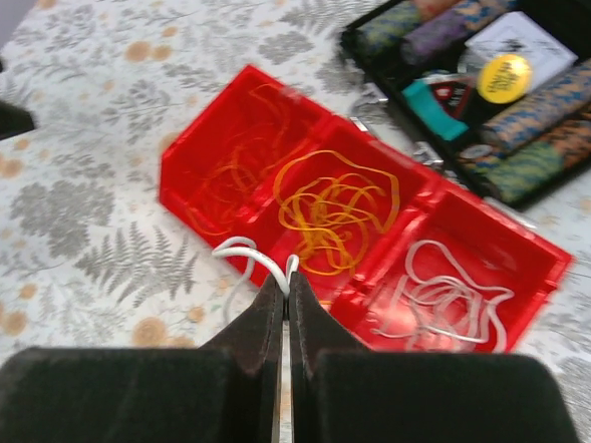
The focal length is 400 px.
Question: Work out how far the point at (296, 216) is from the camera's viewpoint. I need it in centimeters. Return JSON.
Answer: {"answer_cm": 37.3}

Question: Which object lies further away from the lens, the point at (217, 144) or the point at (383, 322)? Return JSON.
Answer: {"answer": "point at (217, 144)"}

Question: the point at (108, 291) or the point at (291, 197) nearer to camera
Return JSON.
Answer: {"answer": "point at (291, 197)"}

Question: What depth does the camera see the point at (325, 305) at? I need it in centimeters. Return JSON.
Answer: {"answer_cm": 39.5}

Question: How much distance separates the camera from the point at (539, 21)? I need it in centimeters. Return JSON.
Answer: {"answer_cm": 44.8}

Question: Measure how far the point at (325, 305) and the point at (383, 322) are from each other. I need it in centimeters. Return JSON.
Answer: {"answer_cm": 5.9}

Question: Any idea how far the point at (291, 197) is from the point at (539, 21)? I need it in centimeters. Return JSON.
Answer: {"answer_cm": 34.9}

